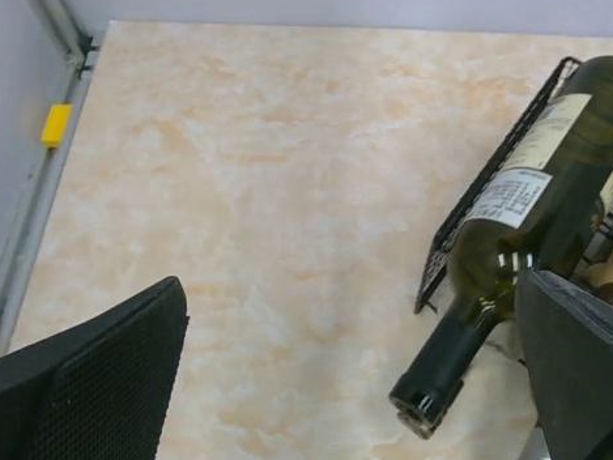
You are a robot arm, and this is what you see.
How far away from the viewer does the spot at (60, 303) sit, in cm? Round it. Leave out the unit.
51
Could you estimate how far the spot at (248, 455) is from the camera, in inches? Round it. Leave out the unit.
18
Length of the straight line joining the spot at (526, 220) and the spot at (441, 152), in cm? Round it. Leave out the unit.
25
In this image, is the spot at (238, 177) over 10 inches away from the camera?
Yes.
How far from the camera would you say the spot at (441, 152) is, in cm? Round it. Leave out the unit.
56
